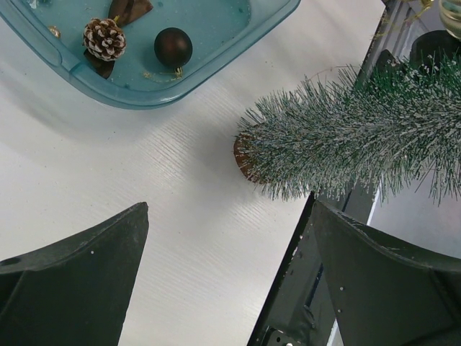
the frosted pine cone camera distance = 30.8 centimeters
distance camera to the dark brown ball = 33.8 centimeters
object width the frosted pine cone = 4.5 centimeters
